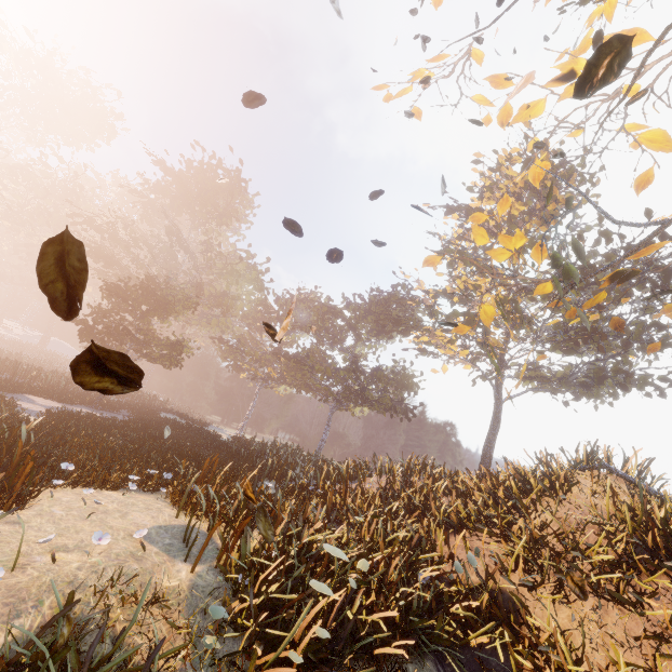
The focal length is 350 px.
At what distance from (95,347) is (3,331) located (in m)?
89.7

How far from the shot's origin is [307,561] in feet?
21.9

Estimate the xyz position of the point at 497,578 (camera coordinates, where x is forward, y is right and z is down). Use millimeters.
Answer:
(8133, 3779, 5674)

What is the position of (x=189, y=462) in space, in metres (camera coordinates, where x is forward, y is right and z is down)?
(11.79, -4.98, 4.31)

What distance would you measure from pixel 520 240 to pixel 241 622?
428 inches

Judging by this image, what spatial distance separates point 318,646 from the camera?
15.4ft

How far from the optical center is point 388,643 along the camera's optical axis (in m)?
5.95

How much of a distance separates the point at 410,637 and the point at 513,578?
3.38m

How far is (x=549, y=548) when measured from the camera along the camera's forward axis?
8.14 meters

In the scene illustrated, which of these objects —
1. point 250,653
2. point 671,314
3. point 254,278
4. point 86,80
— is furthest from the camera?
point 86,80

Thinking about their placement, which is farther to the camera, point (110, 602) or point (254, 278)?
point (254, 278)

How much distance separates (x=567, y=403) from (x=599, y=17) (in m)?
28.7

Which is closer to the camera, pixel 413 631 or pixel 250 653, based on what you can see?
pixel 250 653

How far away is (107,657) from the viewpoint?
3.81m

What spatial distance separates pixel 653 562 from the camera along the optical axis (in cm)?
708

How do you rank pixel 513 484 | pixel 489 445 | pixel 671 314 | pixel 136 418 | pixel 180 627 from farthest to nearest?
pixel 489 445
pixel 136 418
pixel 671 314
pixel 513 484
pixel 180 627

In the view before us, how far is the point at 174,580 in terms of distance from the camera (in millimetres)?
5483

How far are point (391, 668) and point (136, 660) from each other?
13.0 feet

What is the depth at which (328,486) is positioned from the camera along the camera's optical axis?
13.6m

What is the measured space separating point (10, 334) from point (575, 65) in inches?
3450

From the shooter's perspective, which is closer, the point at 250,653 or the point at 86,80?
the point at 250,653

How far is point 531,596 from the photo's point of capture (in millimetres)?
7532

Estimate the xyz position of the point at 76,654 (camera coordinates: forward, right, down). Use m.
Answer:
(3.73, -2.79, 3.41)
